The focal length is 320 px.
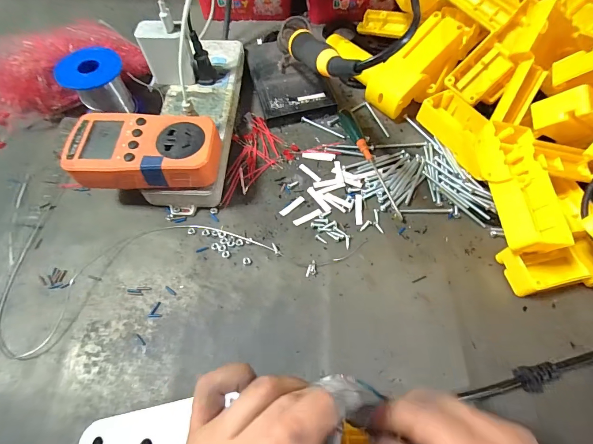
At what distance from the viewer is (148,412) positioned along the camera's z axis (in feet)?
0.780

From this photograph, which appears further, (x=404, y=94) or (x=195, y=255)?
(x=404, y=94)

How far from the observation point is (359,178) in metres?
0.341

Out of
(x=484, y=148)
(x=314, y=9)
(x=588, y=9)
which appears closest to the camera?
(x=484, y=148)

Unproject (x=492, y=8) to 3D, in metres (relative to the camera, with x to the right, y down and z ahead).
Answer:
(0.217, -0.236, 0.356)

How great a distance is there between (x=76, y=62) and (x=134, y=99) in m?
0.065

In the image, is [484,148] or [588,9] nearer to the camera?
[484,148]

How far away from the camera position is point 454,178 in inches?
13.26

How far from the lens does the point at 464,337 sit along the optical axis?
0.270 meters

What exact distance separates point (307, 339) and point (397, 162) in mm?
206

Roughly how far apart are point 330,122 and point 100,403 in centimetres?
34.5

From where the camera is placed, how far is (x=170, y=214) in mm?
321

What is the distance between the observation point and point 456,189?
33.1 cm

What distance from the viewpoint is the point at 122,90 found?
14.36 inches

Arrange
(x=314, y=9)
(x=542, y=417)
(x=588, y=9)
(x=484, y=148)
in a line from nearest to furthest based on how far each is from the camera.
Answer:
(x=542, y=417) < (x=484, y=148) < (x=588, y=9) < (x=314, y=9)

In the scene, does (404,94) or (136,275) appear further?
(404,94)

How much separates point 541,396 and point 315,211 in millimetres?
237

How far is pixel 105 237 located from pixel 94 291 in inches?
2.00

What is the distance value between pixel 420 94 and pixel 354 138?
0.316ft

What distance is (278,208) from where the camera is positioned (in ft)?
1.075

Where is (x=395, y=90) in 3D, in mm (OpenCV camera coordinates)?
(111, -148, 361)

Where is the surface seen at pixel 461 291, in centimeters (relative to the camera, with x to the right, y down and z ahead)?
(14.7, 6.2, 28.7)

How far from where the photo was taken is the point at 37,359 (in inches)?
10.19
